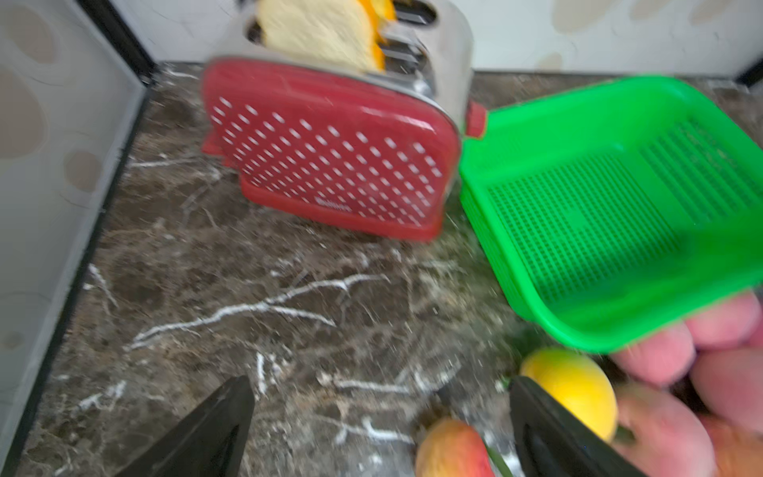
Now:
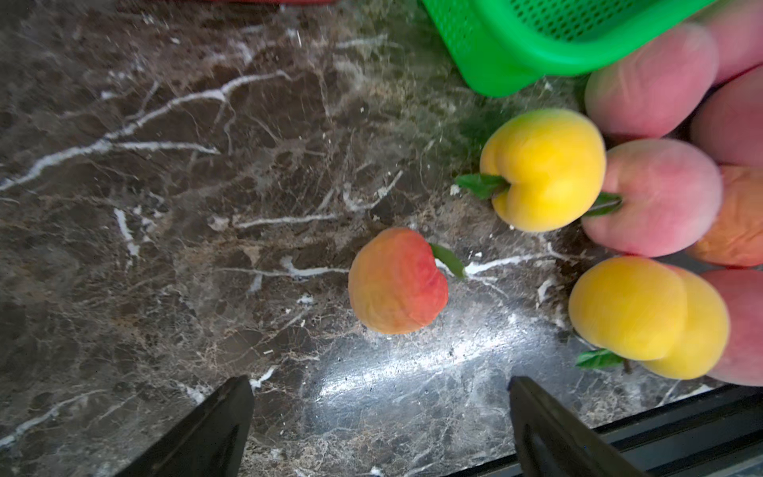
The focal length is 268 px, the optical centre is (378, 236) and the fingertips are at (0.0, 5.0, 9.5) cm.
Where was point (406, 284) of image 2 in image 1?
out of view
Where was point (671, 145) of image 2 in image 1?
[666, 403]
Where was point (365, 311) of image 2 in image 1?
out of view
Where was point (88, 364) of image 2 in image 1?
out of view
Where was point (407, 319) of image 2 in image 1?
out of view
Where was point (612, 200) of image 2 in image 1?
[626, 435]
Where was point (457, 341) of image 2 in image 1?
out of view
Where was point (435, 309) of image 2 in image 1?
out of view
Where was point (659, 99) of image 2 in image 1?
[653, 360]
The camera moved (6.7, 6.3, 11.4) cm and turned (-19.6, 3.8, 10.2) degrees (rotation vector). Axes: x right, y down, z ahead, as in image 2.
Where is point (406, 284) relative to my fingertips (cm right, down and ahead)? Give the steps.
Match in image 1: out of view, so can't triangulate
Estimated depth ≈ 16.7 cm
Right of the camera ≈ 1.7 cm
Down from the camera ≈ 2.8 cm
From the fingertips = (right, down, depth) − fingertips = (1.7, 2.8, 16.7) − (0.0, 5.0, 9.5) = (1.7, -2.2, 7.2) cm
If I closed now, would that point be between the fingertips? no
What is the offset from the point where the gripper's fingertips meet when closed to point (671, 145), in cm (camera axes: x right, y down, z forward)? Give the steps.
Match in image 1: (666, 403)
Lens distortion: small, but non-square pixels can throw off triangulation
Estimated depth ≈ 18.4 cm
Right of the camera ≈ 20.1 cm
Down from the camera ≈ -5.9 cm
From the fingertips = (right, down, depth) − fingertips = (20.1, -5.9, 18.4) − (0.0, 5.0, 9.5) = (20.1, -10.9, 8.9) cm
If I closed now, would that point be between the fingertips? no
